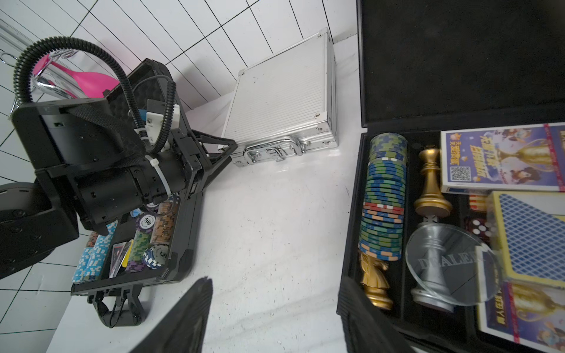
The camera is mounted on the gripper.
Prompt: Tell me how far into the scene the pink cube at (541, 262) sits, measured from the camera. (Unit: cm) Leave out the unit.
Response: No pink cube in view

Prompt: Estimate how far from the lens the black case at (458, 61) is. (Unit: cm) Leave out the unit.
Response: 20.5

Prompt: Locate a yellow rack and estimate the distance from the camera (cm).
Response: Can't see any yellow rack

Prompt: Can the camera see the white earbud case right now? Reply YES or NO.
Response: NO

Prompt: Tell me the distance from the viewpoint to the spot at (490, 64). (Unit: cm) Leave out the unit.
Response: 19.6

